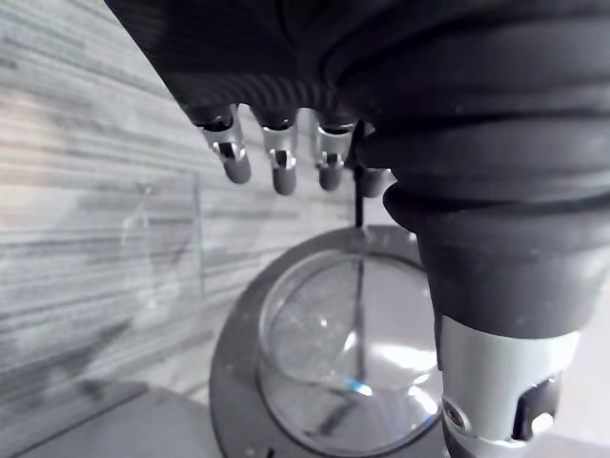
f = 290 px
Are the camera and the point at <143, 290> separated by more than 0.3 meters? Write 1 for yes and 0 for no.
1

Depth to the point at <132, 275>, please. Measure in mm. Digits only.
605

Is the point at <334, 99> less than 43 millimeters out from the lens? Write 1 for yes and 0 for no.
0

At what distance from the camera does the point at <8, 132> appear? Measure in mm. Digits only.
433

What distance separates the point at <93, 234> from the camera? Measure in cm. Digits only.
54.1

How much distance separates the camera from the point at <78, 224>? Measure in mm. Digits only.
519

